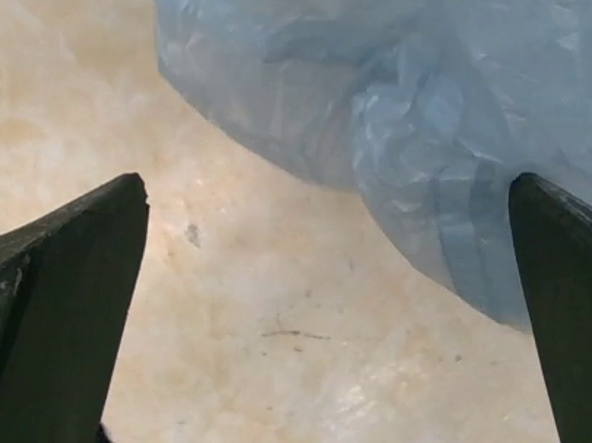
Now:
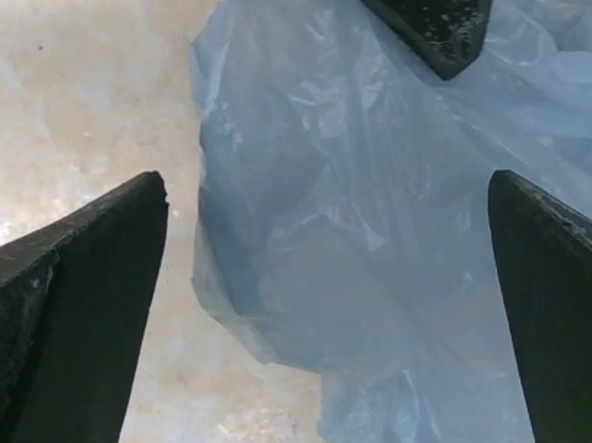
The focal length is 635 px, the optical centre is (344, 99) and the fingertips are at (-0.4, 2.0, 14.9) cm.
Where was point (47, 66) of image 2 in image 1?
[59, 2]
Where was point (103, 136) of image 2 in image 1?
[121, 51]
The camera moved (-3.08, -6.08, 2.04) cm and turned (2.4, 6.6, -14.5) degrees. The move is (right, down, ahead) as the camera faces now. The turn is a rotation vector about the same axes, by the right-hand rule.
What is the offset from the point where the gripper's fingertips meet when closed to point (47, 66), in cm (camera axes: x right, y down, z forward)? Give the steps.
Same point in image 1: (59, 2)
Lens distortion: small
With the camera's turn undone = (59, 2) rotated by (-2.4, -6.6, 14.5) degrees = (2, -57)
Disparity in y = -57 - 66 = -123 px
Pixels from centre = -57 - 99 = -156 px
Depth = (focal length × move down - pixels from centre × move ahead) / disparity = (635 × (-6.08) - (-156) × 2.04) / (-123) = (-3860.8 - (-318.24)) / (-123) = -3542.56 / (-123) = 28.8 cm
Right of the camera = (x - centre x) × depth / focal length = (47 - 344) × 28.8 / 635 = -13.5 cm
Down from the camera = (y - centre y) × depth / focal length = (66 - 99) × 28.8 / 635 = -1.5 cm
Offset = (right, down, depth) - fingertips = (-13.5, -1.5, 28.8) - (-0.4, 2.0, 14.9) = (-13.1, -3.5, 13.9) cm
Would the fingertips close on that exact spot? no
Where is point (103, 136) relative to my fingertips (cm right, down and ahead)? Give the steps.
Same point in image 1: (121, 51)
Lens distortion: small
With the camera's turn undone = (121, 51) rotated by (-2.4, -6.6, 14.5) degrees = (54, 10)
Disparity in y = 10 - 136 = -126 px
Pixels from centre = 10 - 99 = -89 px
Depth = (focal length × move down - pixels from centre × move ahead) / disparity = (635 × (-6.08) - (-89) × 2.04) / (-126) = (-3860.8 - (-181.56)) / (-126) = -3679.24 / (-126) = 29.2 cm
Right of the camera = (x - centre x) × depth / focal length = (103 - 344) × 29.2 / 635 = -11.1 cm
Down from the camera = (y - centre y) × depth / focal length = (136 - 99) × 29.2 / 635 = 1.7 cm
Offset = (right, down, depth) - fingertips = (-11.1, 1.7, 29.2) - (-0.4, 2.0, 14.9) = (-10.7, -0.3, 14.3) cm
Would the fingertips close on that exact spot? no
